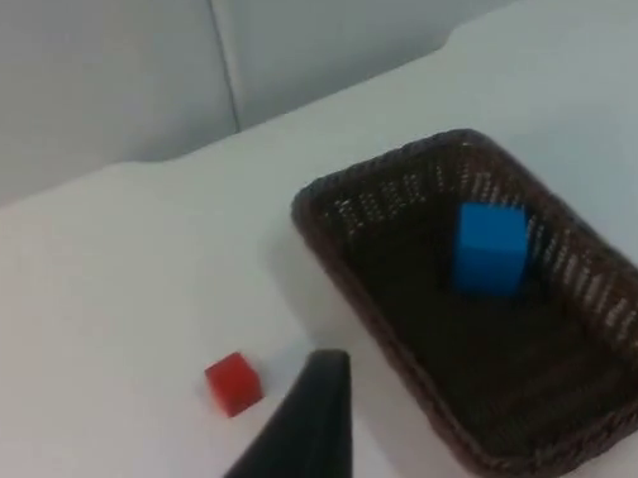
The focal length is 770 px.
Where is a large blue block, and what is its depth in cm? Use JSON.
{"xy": [489, 247], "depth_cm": 58.2}
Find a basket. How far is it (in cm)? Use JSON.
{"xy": [504, 314], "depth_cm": 60.3}
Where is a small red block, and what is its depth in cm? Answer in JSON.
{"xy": [232, 383], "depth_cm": 54.5}
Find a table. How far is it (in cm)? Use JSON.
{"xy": [87, 288], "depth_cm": 65.2}
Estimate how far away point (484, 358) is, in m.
0.573
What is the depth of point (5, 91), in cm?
66.7
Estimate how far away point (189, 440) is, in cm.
54.5
